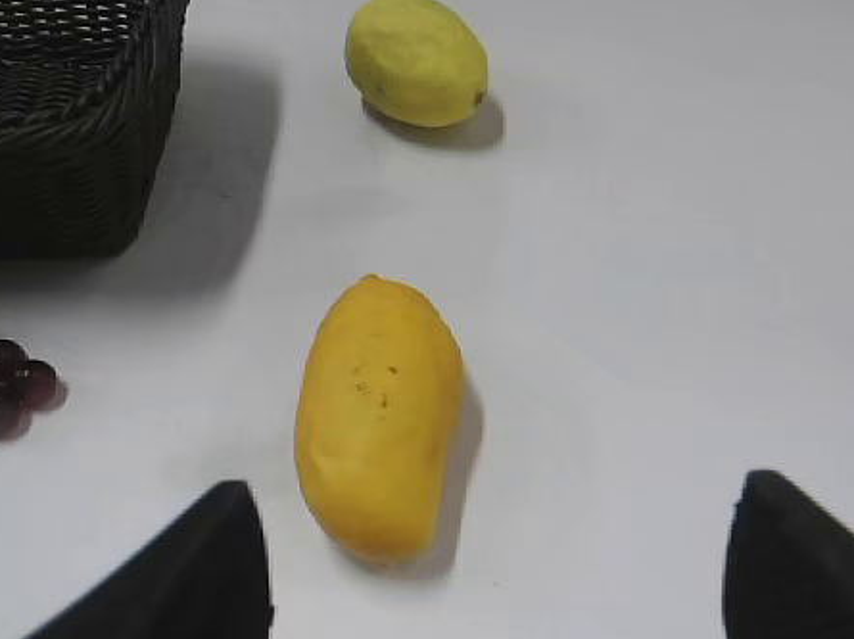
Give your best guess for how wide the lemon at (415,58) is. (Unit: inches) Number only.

2.9

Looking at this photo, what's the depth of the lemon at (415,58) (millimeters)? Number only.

465

